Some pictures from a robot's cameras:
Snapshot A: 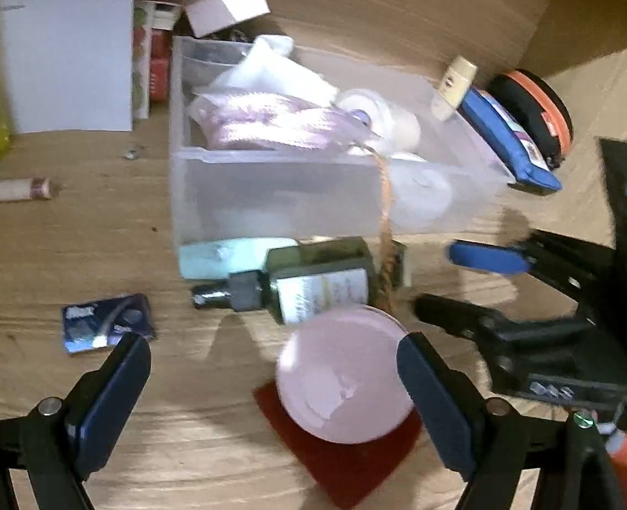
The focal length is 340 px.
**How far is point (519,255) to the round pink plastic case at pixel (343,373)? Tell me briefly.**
Best guess: 14.6 cm.

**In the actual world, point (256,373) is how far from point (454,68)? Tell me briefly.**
Estimated: 44.4 cm.

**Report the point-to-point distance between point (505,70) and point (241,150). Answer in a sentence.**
It's about 52.4 cm.

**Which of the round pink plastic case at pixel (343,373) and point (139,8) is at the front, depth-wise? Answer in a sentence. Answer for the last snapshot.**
The round pink plastic case at pixel (343,373) is nearer the lens.

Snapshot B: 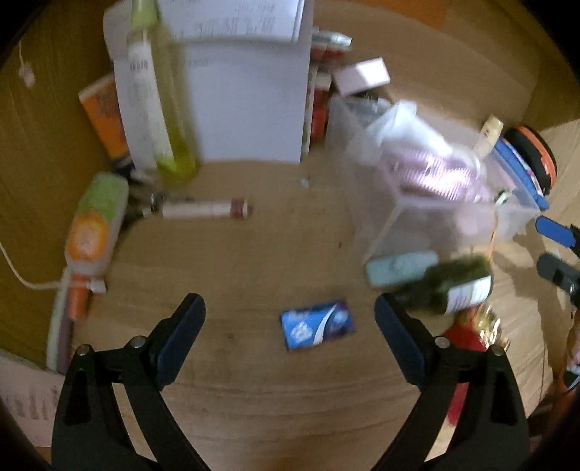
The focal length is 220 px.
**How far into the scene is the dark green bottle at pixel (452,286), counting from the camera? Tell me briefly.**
Roughly 12.2 cm.

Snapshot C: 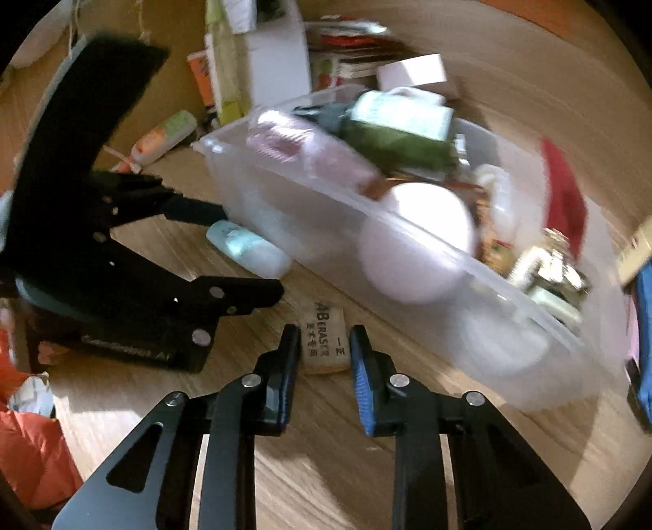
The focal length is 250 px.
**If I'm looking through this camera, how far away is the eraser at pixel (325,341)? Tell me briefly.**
Around 12.0 cm.

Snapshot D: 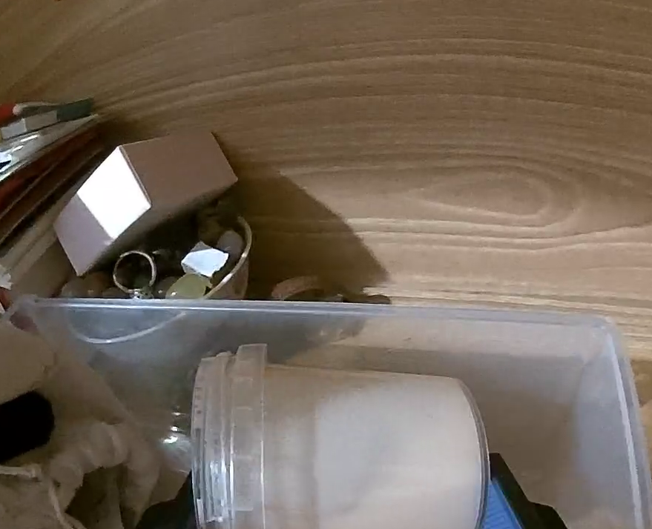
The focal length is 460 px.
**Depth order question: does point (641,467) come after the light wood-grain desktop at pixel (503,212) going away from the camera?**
no

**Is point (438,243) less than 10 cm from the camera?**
no

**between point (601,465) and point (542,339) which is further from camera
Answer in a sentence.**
It would be point (542,339).

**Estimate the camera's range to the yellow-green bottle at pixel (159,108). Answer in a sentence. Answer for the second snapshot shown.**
It's 14.6 cm away.

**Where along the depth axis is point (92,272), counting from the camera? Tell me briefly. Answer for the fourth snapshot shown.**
Estimated at 21.4 cm.

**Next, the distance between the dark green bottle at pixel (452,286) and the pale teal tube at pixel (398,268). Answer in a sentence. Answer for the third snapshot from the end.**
That's roughly 4.7 cm.

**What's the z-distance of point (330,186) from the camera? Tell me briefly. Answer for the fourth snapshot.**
About 23.7 cm from the camera.

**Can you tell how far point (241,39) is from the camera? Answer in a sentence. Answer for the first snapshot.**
That's 26.3 cm.

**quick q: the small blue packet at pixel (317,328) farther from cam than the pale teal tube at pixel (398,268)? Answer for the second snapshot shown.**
no

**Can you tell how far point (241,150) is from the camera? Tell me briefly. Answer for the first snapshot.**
Close to 14.8 cm.

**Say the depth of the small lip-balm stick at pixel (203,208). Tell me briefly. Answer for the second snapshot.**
Roughly 18.6 cm.

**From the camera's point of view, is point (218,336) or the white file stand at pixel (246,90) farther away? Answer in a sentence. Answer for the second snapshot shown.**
That's the white file stand at pixel (246,90).

